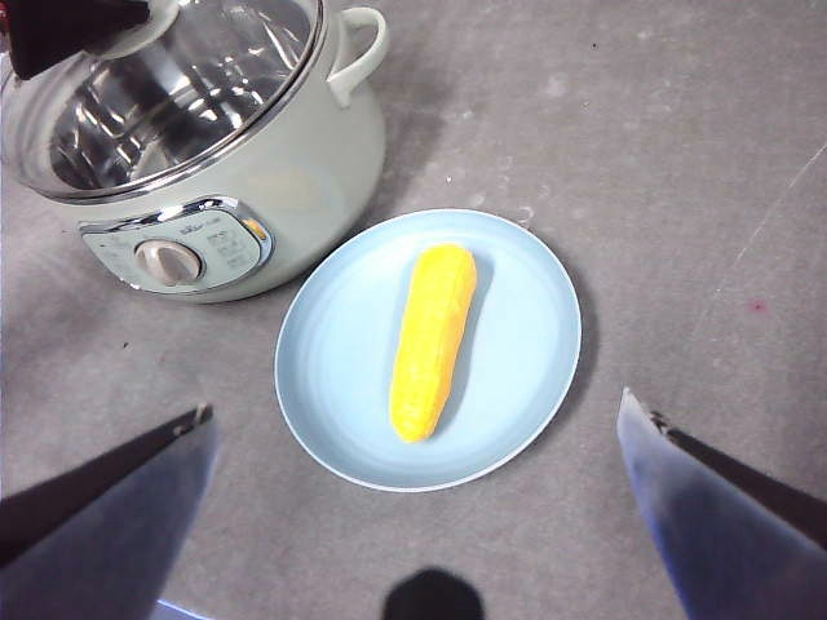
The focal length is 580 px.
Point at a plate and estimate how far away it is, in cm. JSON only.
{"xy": [340, 330], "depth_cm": 40.7}
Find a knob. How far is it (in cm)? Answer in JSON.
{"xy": [168, 261], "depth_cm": 37.3}
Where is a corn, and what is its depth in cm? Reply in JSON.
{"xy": [443, 283], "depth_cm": 36.4}
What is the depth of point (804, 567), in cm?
8.0
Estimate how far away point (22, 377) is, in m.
0.47
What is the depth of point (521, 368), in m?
0.36
